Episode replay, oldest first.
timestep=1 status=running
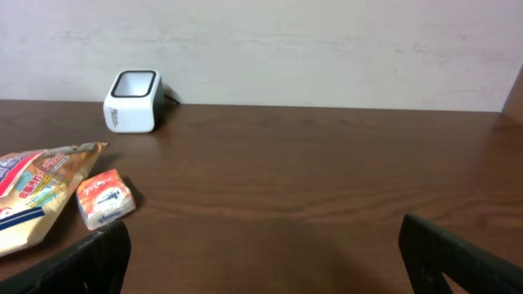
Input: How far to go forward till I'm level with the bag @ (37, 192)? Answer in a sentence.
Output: For the fingertips to be even with the bag @ (37, 192), the arm must advance 165 millimetres.
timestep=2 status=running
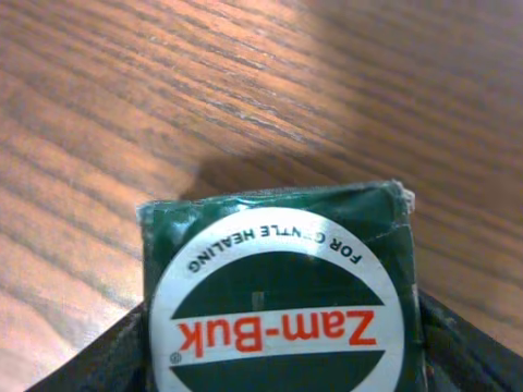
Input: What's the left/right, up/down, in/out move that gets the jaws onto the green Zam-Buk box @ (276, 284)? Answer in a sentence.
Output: In the end effector's own frame, reaching the green Zam-Buk box @ (276, 284) takes a move of 1 millimetre to the right, 24 millimetres up and 13 millimetres back.
